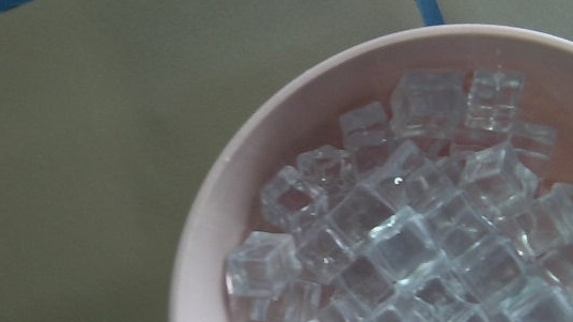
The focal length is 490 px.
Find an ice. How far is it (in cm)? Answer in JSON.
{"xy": [263, 263], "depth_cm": 20.1}
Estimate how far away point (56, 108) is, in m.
0.27
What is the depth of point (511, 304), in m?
0.19
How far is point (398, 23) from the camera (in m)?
0.27
